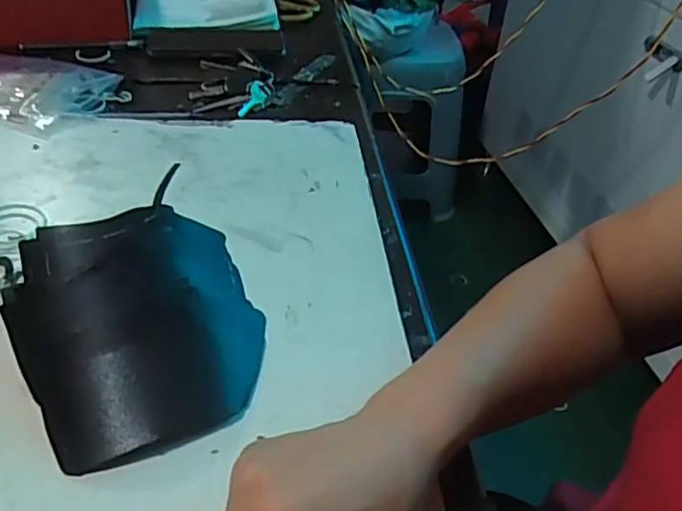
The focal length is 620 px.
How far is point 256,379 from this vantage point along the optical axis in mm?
383

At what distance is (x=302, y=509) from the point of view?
24.5cm

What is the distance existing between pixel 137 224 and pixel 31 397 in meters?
0.131

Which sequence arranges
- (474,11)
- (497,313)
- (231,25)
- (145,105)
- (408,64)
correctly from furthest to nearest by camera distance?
(474,11), (408,64), (231,25), (145,105), (497,313)

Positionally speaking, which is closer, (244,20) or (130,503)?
(130,503)

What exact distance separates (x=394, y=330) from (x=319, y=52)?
47.3cm

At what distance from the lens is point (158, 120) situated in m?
0.620

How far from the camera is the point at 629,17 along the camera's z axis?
138.3 centimetres

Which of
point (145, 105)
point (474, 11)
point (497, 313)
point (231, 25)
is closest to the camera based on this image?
point (497, 313)

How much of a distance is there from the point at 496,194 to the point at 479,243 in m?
0.181

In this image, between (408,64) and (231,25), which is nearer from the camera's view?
(231,25)

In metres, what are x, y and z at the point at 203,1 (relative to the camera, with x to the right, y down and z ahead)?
(-0.188, -0.348, 0.851)

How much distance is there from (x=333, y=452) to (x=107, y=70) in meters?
0.563

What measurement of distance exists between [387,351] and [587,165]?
1155 millimetres

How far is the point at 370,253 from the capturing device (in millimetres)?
483

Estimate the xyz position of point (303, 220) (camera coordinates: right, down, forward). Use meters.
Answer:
(-0.031, -0.028, 0.510)

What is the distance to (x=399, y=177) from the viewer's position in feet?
5.494

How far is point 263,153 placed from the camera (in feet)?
1.904

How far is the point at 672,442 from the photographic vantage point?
0.758 ft

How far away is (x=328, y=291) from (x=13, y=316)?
204mm

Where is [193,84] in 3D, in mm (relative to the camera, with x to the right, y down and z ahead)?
(-163, -189, 686)

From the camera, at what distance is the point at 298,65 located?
0.745 meters

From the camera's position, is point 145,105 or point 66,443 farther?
point 145,105
